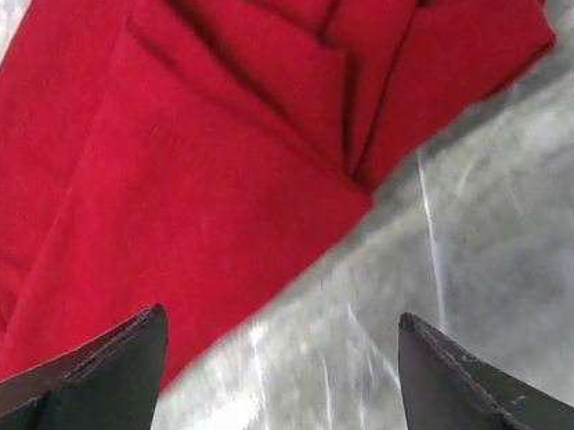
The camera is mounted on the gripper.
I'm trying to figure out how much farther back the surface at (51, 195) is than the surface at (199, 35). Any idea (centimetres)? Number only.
5.9
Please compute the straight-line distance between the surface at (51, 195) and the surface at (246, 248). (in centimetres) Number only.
9.3
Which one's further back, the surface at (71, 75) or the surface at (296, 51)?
surface at (71, 75)
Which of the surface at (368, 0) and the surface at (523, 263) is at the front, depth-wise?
surface at (368, 0)
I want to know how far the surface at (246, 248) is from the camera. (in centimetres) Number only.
19.4
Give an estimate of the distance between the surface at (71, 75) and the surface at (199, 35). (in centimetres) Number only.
7.1
